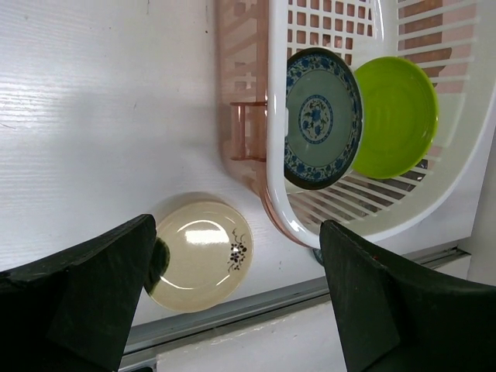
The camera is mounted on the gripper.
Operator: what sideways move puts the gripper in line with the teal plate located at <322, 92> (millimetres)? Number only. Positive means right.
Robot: 81
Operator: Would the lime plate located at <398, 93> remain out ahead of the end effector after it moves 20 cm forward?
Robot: yes
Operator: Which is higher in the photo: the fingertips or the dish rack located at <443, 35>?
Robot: the dish rack located at <443, 35>
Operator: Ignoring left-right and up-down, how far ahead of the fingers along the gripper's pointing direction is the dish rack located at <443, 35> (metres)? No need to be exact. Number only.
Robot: 0.33
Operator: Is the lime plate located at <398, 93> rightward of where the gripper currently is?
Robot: yes
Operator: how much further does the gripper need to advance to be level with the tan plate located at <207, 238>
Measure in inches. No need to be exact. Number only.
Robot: 5
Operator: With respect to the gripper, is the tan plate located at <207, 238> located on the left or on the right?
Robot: left
